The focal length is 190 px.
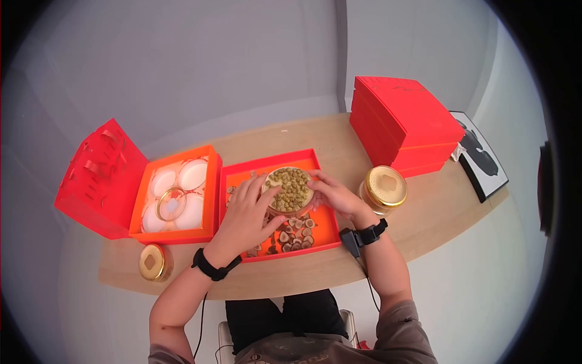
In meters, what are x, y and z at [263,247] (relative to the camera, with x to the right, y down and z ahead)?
(-0.013, 0.148, 0.460)

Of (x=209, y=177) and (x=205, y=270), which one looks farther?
(x=209, y=177)

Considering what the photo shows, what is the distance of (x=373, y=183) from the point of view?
1.303 feet

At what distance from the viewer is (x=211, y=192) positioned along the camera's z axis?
1.629 feet

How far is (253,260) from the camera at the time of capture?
418 mm

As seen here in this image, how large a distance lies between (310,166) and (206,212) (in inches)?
13.35

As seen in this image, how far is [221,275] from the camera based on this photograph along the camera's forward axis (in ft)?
1.04

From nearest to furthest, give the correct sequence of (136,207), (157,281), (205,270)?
(205,270)
(157,281)
(136,207)

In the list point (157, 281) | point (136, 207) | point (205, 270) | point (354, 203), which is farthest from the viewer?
point (136, 207)

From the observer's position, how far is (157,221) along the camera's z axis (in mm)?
501

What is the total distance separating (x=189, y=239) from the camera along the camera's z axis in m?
0.43

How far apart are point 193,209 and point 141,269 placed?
26.4 cm

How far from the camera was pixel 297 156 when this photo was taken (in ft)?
1.83

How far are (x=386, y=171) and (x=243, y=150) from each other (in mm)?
477

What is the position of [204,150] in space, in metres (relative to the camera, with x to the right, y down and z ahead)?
(-0.206, -0.124, 0.565)

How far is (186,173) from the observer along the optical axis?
0.59m

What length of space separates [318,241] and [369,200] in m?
0.16

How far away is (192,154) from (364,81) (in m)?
0.60

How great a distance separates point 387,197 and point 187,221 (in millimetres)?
529

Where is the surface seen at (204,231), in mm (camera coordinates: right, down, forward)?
(-156, 102, 425)

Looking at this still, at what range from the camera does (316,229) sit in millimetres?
455

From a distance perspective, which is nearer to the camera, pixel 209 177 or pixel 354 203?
pixel 354 203
